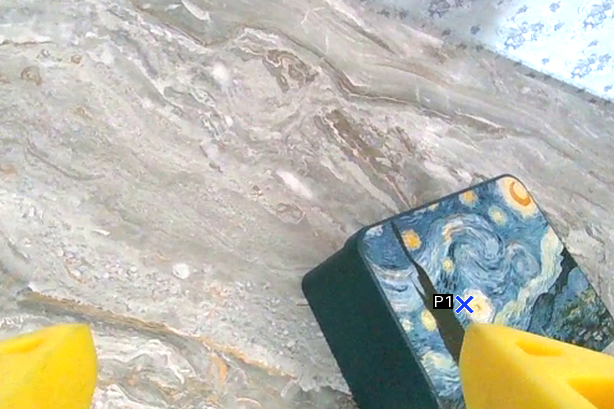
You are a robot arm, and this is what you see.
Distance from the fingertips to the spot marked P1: 8.8in.
